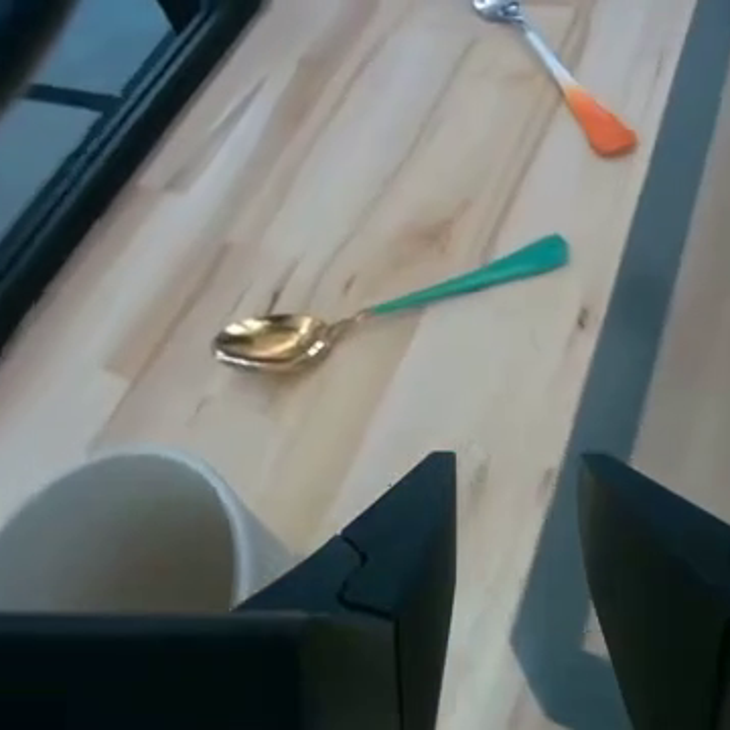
If this photo were rotated a quarter turn clockwise, which part would the white cup end up in, bottom or top?
=> top
From the camera's view, if the gripper moved a little leftward, would the space between it and the white cup get smaller or larger?
=> smaller
